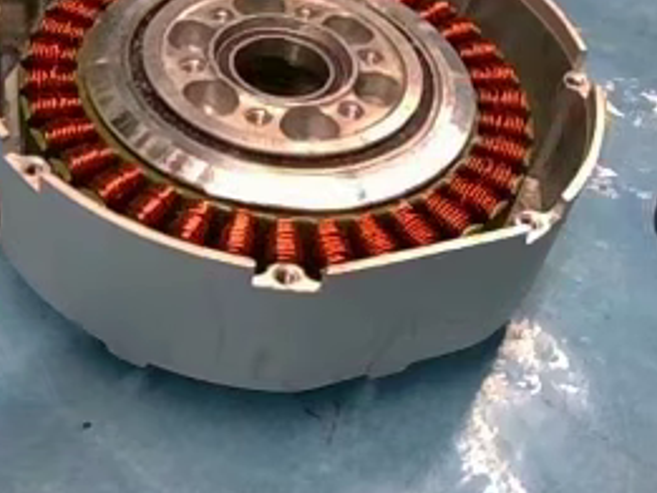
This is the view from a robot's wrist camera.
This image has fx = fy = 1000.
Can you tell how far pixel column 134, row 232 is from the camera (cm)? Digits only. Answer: 11.2
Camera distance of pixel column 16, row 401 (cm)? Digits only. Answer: 13.1
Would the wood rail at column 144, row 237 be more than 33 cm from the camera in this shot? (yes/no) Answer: No wood rail in this image.
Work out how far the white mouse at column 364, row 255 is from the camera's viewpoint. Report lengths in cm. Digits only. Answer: Not in frame.
